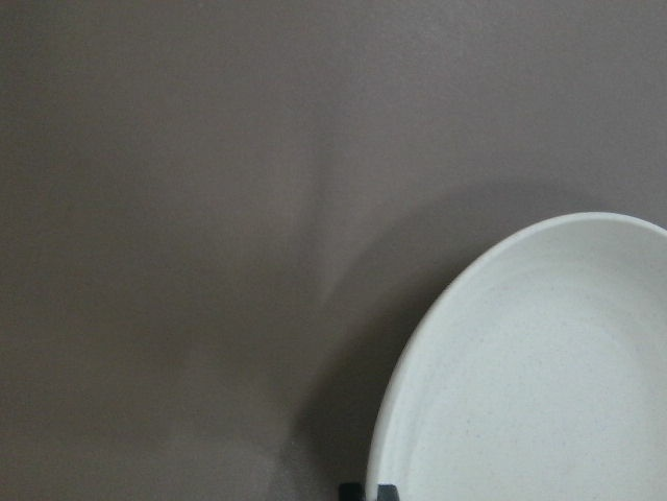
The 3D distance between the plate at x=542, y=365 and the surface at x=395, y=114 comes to 0.118 m.
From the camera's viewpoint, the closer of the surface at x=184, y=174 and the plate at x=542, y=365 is the surface at x=184, y=174.
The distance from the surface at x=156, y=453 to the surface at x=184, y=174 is 0.093 m.
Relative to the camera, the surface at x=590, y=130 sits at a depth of 0.213 m.
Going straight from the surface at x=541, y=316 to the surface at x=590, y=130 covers 0.086 m.
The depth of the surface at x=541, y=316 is 0.198 m.
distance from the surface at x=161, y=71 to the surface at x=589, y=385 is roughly 0.209 m
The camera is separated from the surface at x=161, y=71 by 0.159 m.
